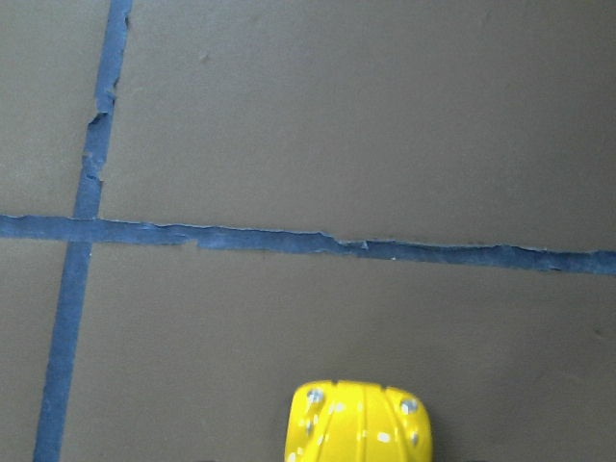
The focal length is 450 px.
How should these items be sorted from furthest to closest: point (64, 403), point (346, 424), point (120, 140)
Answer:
point (120, 140)
point (64, 403)
point (346, 424)

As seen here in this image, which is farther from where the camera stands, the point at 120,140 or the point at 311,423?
the point at 120,140

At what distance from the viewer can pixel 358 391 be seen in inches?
6.09

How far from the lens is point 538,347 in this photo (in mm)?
170

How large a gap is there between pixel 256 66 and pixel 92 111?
2.89 inches

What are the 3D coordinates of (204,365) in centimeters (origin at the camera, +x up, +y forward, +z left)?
(-5.0, 17.0, 3.9)

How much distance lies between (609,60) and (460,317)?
134 mm

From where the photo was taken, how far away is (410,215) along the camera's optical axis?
0.597 ft

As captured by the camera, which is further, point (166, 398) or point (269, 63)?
point (269, 63)

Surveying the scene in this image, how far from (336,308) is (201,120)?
3.85 inches

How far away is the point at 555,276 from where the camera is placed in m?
0.176

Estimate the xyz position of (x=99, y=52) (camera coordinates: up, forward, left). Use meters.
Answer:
(0.081, 0.199, 0.093)

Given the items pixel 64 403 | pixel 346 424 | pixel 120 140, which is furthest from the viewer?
pixel 120 140

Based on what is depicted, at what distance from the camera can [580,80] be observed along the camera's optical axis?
194 mm

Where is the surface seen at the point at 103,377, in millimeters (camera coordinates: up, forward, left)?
(-55, 169, 78)

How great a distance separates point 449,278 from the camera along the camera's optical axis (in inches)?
6.95

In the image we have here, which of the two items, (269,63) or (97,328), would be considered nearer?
(97,328)

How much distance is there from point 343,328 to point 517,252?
76 millimetres

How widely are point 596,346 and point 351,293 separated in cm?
9.5

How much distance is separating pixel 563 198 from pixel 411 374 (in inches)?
3.75

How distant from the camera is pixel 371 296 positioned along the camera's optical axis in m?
0.175

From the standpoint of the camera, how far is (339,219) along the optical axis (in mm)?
182

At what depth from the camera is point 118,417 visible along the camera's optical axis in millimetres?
166
